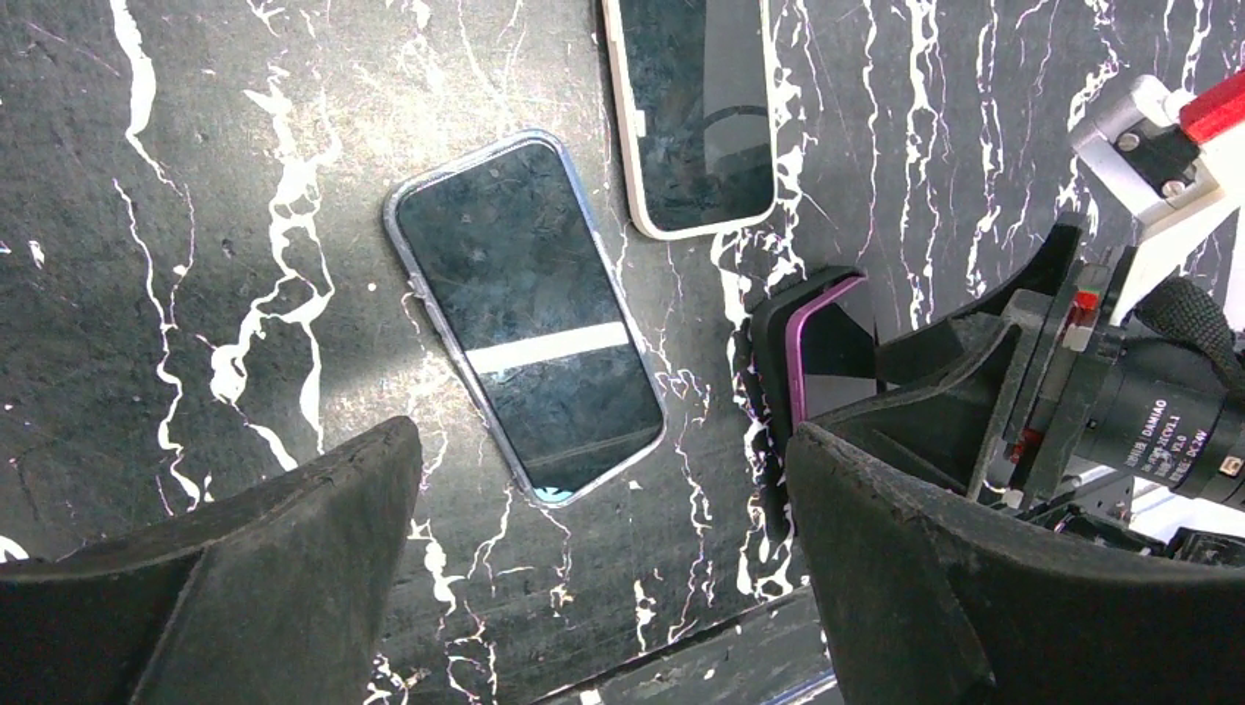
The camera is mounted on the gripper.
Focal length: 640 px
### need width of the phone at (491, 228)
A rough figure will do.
7 centimeters

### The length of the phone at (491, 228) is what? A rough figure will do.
15 centimeters

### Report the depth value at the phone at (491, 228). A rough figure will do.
24 centimeters

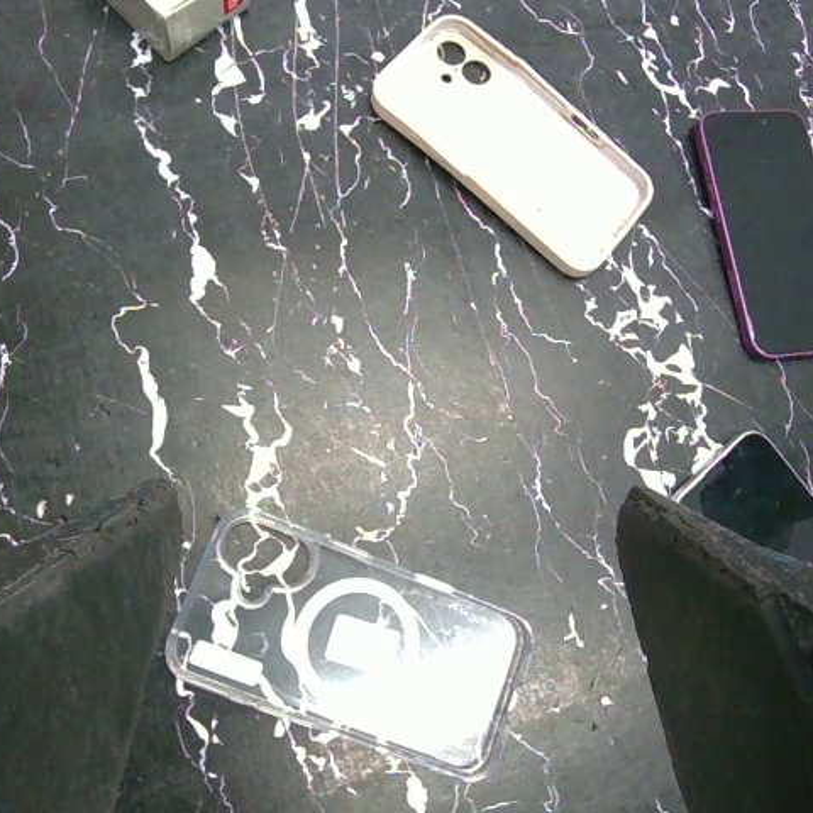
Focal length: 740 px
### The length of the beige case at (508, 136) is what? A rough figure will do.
15 centimeters

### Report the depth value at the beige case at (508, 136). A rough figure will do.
39 centimeters

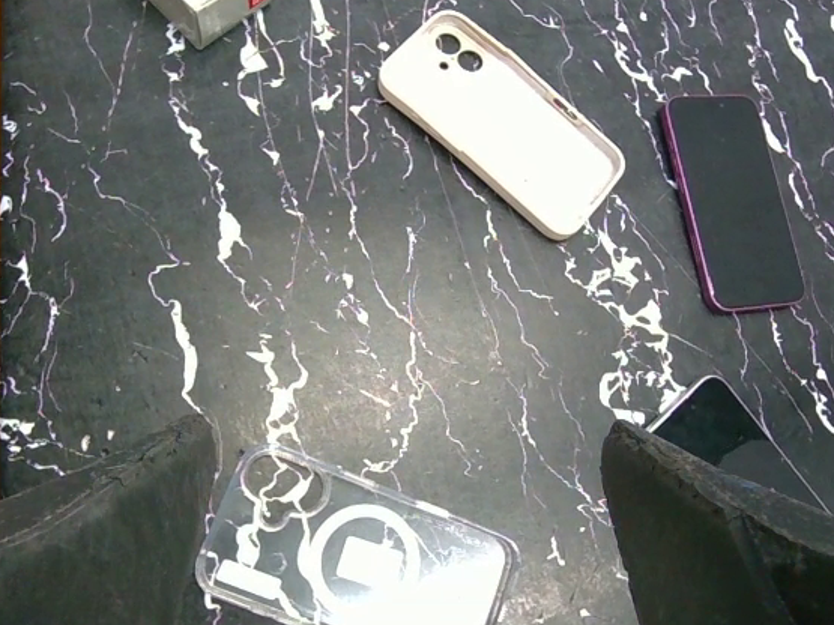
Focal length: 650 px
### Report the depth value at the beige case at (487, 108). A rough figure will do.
39 centimeters

